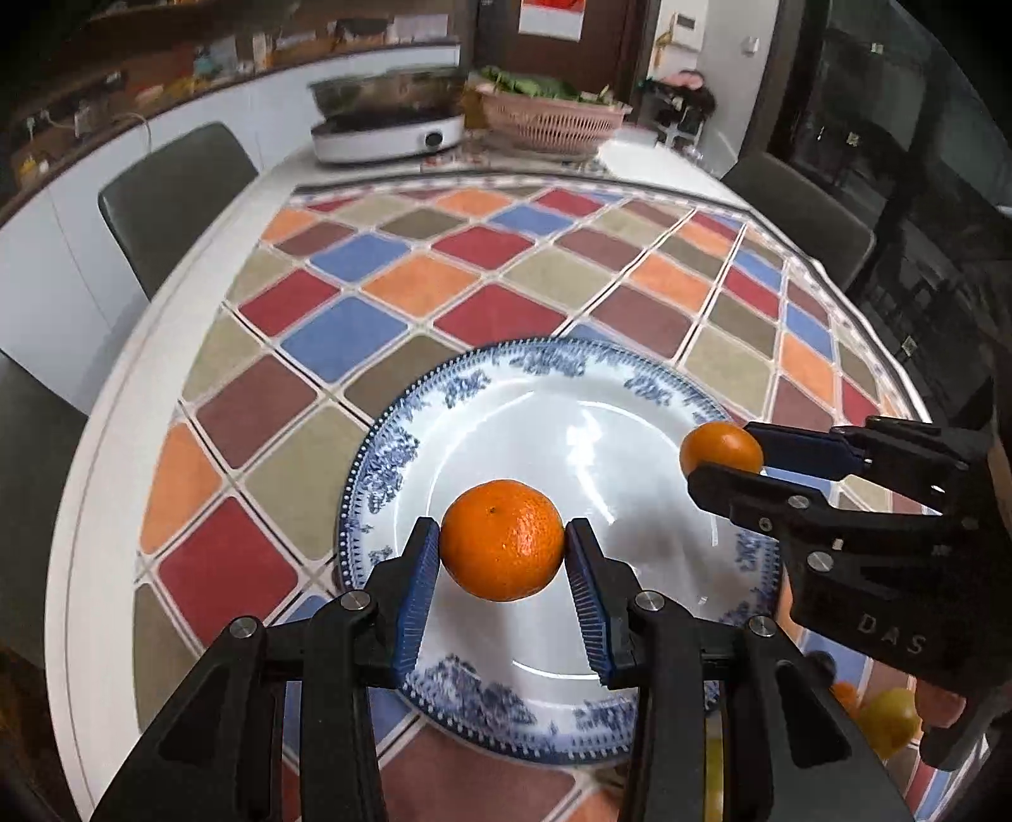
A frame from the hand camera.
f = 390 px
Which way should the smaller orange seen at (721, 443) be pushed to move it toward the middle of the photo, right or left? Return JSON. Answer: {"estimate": "left"}
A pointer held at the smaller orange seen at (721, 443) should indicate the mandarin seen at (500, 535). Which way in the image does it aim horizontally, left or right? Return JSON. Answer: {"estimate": "left"}
